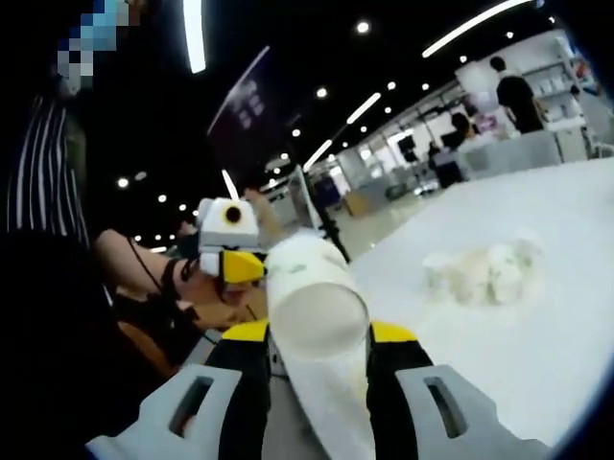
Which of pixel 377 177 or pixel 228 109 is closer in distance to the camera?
pixel 228 109

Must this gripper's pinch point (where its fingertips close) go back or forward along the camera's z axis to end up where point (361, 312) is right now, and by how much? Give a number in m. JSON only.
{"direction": "back", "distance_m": 0.028}

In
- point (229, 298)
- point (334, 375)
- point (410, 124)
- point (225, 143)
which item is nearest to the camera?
point (229, 298)

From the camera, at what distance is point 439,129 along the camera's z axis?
157.27 inches

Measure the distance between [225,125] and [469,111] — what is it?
2904mm

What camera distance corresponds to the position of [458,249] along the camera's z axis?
0.435 m

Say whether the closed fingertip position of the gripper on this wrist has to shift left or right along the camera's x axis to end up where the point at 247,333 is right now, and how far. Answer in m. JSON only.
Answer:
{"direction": "left", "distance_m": 0.046}

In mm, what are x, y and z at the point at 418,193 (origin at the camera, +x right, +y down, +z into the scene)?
(2568, -1039, 4644)

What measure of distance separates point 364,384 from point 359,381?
0.038ft

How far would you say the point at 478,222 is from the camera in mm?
482

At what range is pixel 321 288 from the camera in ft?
0.325

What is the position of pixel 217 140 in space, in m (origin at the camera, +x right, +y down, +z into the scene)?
(-0.492, -0.460, 0.833)

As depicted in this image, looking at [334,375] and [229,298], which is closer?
[229,298]

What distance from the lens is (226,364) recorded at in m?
0.061

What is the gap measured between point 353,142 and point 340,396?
5.630 metres

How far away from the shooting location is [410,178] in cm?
476.2

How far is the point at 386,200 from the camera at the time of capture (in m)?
4.989

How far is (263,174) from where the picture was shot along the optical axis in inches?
213.53

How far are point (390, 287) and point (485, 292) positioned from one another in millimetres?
251

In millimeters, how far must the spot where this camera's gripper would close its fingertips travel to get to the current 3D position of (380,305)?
331

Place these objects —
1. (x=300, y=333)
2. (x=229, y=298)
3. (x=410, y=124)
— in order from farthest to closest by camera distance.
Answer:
(x=410, y=124), (x=229, y=298), (x=300, y=333)

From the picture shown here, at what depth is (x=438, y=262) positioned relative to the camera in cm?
30.2

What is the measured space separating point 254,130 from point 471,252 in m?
0.775

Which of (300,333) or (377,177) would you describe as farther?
(377,177)

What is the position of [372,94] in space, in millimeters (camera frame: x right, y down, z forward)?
(1228, -3120, 3636)

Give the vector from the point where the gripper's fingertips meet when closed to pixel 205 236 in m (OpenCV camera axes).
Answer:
(-0.151, -0.053, 0.099)

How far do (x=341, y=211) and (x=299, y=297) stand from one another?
17.880 feet
